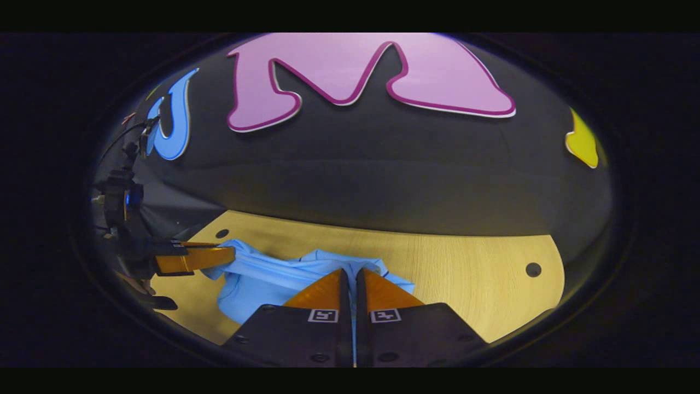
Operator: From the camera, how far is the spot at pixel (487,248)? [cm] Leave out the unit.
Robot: 33.4
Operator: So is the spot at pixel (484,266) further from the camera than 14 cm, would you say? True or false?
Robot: True.
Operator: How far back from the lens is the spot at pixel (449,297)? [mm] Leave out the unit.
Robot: 247
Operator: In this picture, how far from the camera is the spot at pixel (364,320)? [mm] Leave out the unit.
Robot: 62
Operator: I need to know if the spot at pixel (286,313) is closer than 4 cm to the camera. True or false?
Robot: False.
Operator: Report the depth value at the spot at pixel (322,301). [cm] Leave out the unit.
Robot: 7.9
